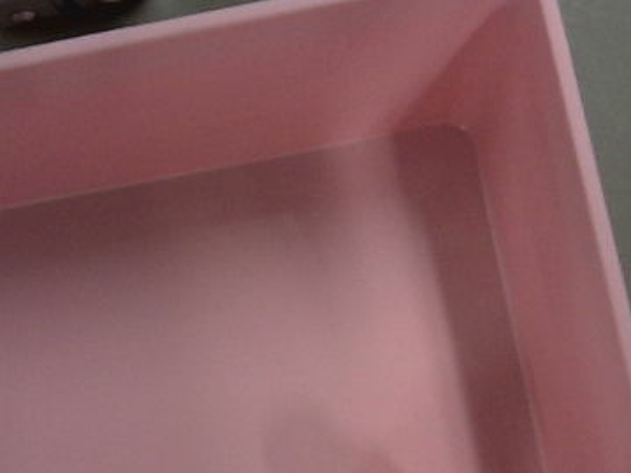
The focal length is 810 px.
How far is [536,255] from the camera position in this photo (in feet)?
0.807

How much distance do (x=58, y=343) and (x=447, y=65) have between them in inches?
6.65

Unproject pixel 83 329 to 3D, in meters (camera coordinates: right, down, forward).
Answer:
(-0.084, 0.034, 0.298)

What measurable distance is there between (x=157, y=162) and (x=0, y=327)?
0.084 metres

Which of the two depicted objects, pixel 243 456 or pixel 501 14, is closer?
pixel 501 14

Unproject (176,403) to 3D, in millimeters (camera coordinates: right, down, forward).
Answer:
(-49, 59, 290)

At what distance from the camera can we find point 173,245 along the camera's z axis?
0.987ft

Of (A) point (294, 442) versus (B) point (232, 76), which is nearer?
(B) point (232, 76)

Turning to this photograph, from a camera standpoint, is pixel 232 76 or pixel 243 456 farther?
pixel 243 456

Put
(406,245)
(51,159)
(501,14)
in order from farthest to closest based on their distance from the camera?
(406,245)
(51,159)
(501,14)

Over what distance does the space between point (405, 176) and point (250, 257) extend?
0.210 feet

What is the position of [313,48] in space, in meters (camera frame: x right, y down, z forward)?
(0.000, -0.052, 0.225)

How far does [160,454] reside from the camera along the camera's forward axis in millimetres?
288

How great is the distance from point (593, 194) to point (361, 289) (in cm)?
11.7

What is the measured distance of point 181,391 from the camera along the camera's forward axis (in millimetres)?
291

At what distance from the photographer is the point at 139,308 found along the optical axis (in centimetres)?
29.8

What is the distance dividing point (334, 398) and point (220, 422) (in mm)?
41

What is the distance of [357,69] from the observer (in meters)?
0.243

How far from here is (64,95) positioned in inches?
9.01

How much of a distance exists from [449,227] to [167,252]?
103mm

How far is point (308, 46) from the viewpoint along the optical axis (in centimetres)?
22.3

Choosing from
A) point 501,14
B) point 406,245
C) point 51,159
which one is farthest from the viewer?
point 406,245

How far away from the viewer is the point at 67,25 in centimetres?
31.9
